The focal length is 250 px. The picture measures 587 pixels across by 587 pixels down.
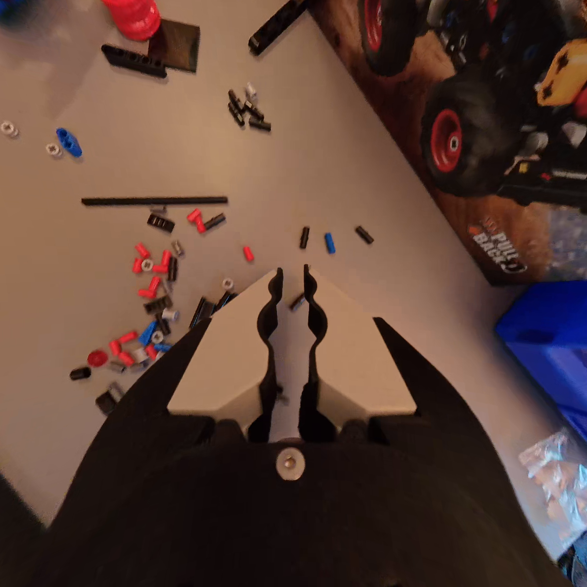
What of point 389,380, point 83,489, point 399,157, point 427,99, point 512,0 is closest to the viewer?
point 83,489

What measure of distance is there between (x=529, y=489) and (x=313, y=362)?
0.862ft

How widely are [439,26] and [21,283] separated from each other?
0.950 feet

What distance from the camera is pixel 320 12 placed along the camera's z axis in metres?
0.18

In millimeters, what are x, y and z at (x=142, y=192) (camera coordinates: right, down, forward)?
(-106, -71, 173)

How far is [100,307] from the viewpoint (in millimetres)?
168

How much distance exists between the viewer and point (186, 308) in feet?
0.57

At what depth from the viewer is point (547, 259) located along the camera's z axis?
15.2 cm

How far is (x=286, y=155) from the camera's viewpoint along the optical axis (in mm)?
186

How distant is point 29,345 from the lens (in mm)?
162

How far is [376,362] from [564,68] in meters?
0.14

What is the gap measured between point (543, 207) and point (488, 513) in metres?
0.16

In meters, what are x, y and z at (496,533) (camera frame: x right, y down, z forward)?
(0.034, 0.040, 0.041)

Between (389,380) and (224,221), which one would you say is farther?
(224,221)

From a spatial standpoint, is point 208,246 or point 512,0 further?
point 208,246

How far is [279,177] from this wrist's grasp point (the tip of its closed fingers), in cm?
8.0

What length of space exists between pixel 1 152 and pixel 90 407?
0.18 m

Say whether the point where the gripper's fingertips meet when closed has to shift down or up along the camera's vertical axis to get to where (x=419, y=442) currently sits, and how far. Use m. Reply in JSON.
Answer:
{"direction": "down", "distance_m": 0.049}

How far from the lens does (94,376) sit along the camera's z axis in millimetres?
167

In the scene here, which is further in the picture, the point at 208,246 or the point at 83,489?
the point at 208,246

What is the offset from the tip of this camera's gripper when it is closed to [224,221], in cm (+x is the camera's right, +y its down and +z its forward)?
(-5.1, -3.8, 2.7)

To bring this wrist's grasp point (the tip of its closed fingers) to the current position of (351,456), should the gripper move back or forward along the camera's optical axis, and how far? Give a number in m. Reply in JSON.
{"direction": "back", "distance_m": 0.102}

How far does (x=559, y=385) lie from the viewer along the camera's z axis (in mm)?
160

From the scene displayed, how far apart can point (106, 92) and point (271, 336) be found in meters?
0.21

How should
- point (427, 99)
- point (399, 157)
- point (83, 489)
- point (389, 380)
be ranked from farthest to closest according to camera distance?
point (399, 157) > point (427, 99) > point (389, 380) > point (83, 489)

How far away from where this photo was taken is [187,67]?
0.18m

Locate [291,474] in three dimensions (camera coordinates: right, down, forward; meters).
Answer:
(0.000, 0.037, 0.051)
